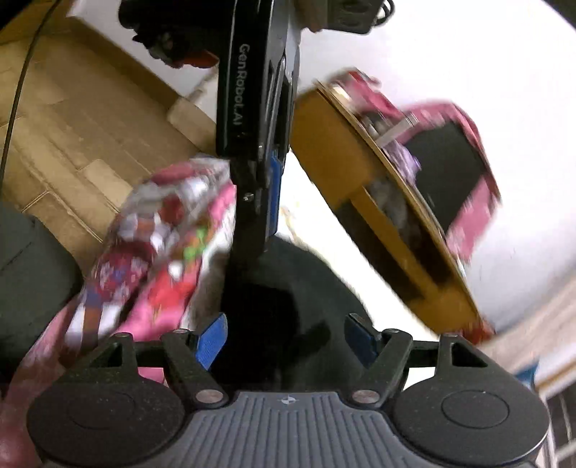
distance from camera to point <205, 139>, in mm? A rough figure will do.

Seen from the camera, point <205, 139> lies at a depth of 1163 mm.

From where this photo was taken, how far away is point <233, 90>, in mm? A rough figure will do.

The z-distance from the camera to point <233, 90> is 91 mm.

From this vantage point, how far off is point <165, 219>, in mm? A rough figure will do.

Point <165, 219> sits 237 mm from the camera.

point <189, 286> further than 130 mm from cam

Yes

How far apart, point to point, are point <189, 286> and point <178, 125>, in mm? A rough figure will do.

A straight line from point <189, 286> to point <178, 125> would be 1221 mm long.

Is point <204, 79> further back in the scene than point <379, 141>?

Yes

distance from camera to point <178, 125>, in mm? A rough figure will do.

From the lens, point <178, 125> is about 1126 mm away.

